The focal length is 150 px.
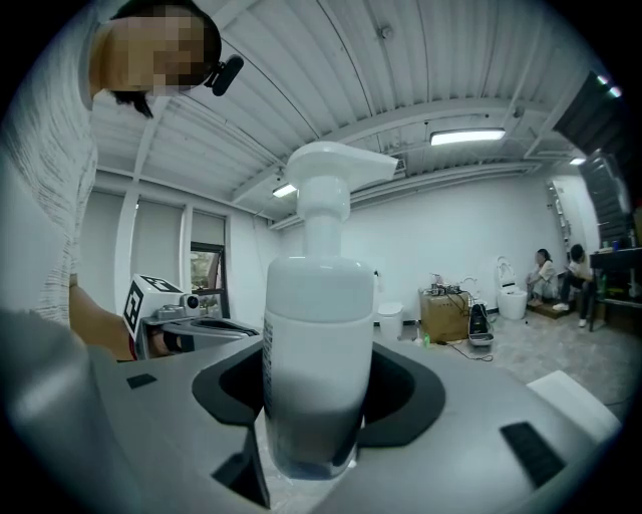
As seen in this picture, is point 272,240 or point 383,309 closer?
point 383,309

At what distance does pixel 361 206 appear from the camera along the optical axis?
3.007m

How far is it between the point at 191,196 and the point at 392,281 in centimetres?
392.7

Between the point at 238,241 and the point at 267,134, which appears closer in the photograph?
the point at 267,134

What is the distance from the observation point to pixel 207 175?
1.920 metres

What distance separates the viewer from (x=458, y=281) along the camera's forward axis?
7.002 feet

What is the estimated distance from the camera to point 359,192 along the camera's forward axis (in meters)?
2.614

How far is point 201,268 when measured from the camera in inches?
94.32

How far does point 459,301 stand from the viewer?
1546 millimetres

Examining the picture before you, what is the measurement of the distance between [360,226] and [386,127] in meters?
1.894

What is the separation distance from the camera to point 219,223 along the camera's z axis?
2675 mm

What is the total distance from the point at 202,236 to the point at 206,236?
8.0 centimetres

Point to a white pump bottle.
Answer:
(316, 372)

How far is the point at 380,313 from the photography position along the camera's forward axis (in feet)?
7.030

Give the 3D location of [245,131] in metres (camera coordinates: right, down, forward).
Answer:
(-0.899, -1.549, 1.396)

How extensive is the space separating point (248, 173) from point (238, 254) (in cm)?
152.0

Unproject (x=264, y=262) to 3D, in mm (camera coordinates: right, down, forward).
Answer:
(-1262, 66, 3329)

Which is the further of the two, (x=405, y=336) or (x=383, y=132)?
(x=405, y=336)
